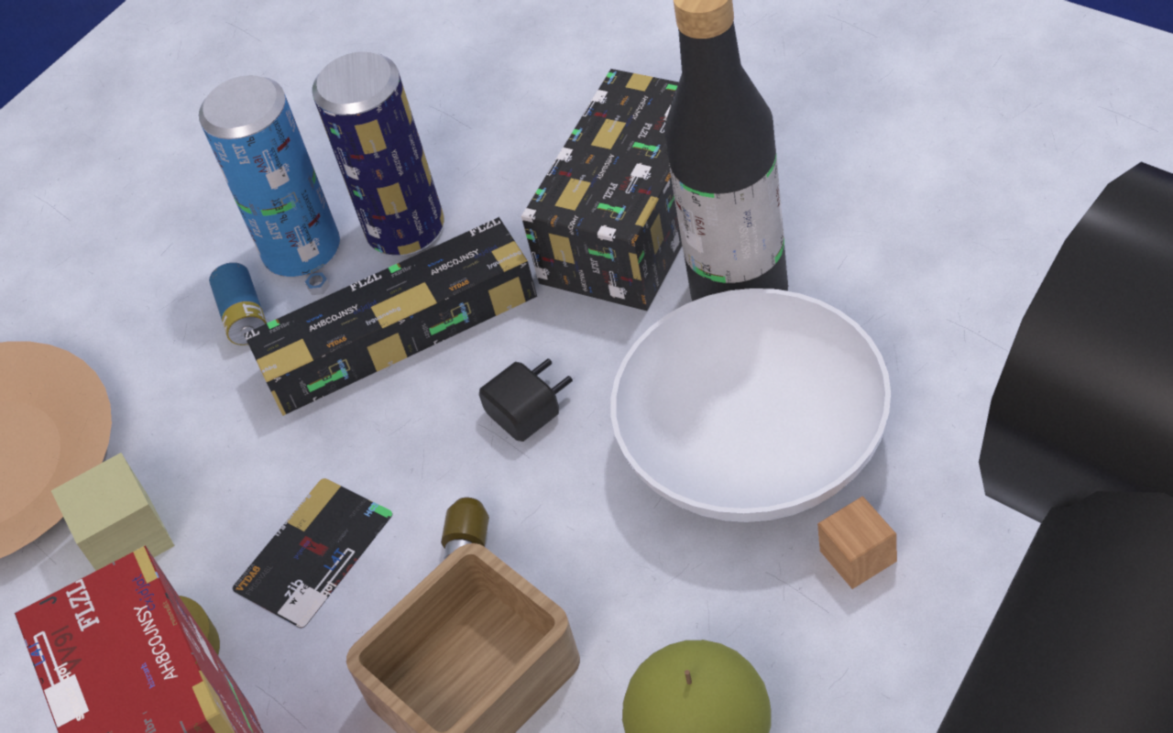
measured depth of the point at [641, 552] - 37.3 inches
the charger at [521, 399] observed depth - 39.1 inches
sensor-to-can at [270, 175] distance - 40.9 inches
